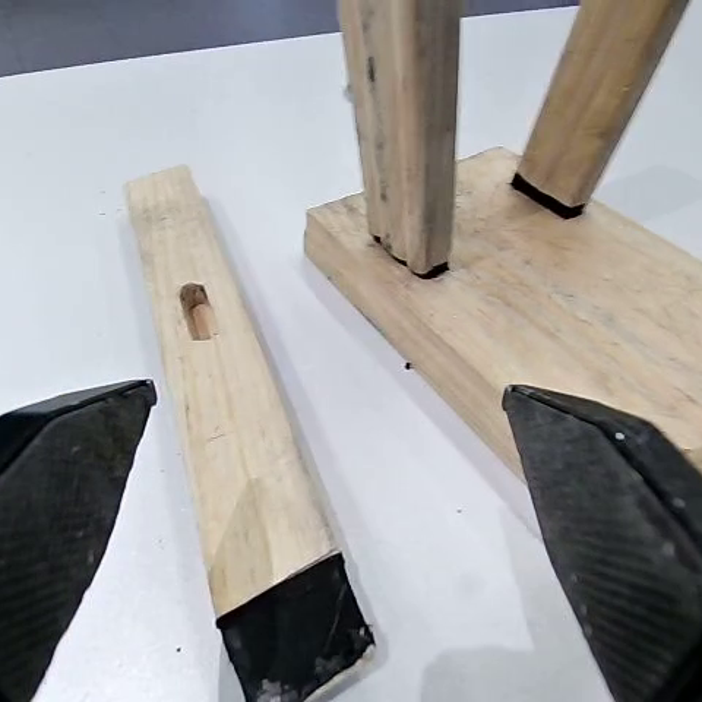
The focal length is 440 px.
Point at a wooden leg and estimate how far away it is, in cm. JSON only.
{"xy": [620, 37], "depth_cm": 16.4}
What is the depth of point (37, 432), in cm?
6.5
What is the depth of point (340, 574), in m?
0.120
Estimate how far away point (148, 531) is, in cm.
14.1
